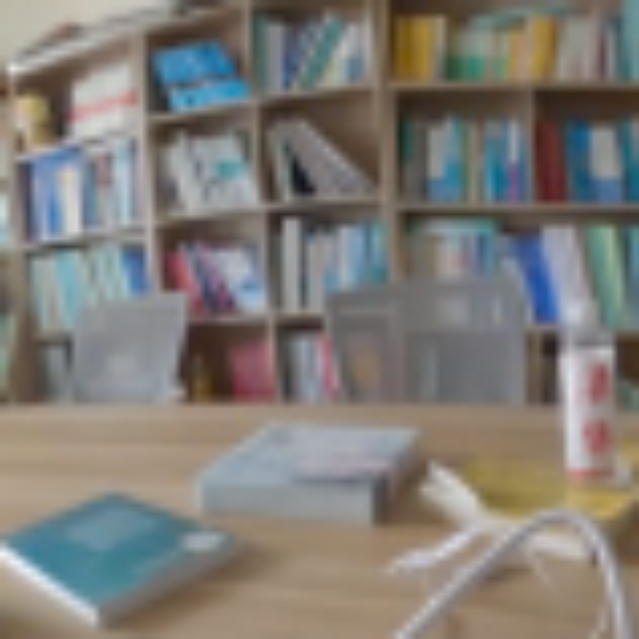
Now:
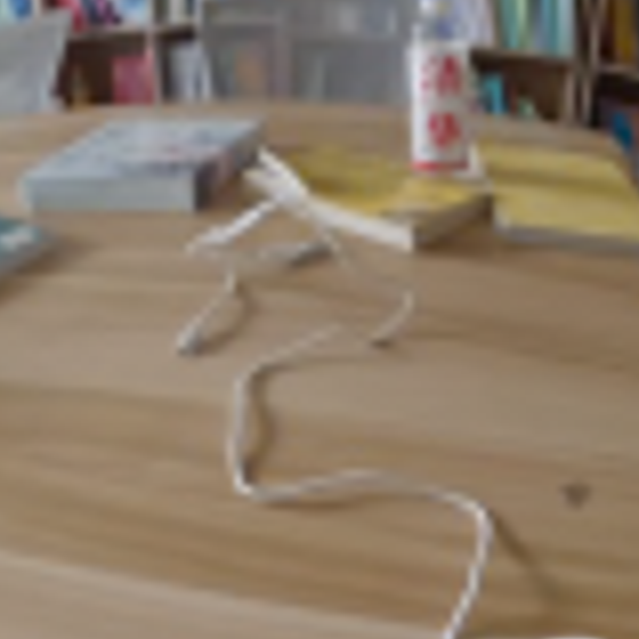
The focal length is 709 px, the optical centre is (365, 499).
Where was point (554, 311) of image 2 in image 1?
out of view
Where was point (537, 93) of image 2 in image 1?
[638, 371]
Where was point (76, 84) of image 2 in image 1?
[197, 370]
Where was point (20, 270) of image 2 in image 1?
[209, 575]
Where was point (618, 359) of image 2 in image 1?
out of view
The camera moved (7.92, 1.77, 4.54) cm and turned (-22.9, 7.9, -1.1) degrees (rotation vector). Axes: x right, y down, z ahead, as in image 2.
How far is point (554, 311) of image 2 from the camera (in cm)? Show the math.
Same point in image 1: out of view, so can't triangulate
Estimated depth ≈ 53.4 cm
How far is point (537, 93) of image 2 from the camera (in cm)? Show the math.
Same point in image 1: (638, 371)
Lens distortion: too large to triangulate
Estimated depth ≈ 178.9 cm
